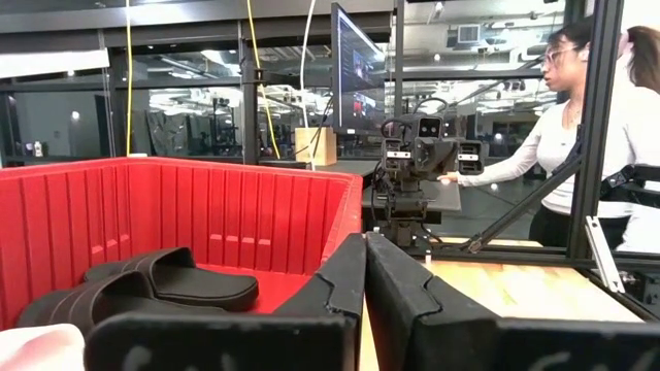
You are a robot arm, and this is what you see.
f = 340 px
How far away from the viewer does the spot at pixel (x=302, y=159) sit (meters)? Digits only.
1.38
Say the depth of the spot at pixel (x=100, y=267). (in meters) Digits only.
0.53
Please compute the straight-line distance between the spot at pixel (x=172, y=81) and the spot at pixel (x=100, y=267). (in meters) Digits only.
4.32
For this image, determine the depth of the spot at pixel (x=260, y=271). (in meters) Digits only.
0.65
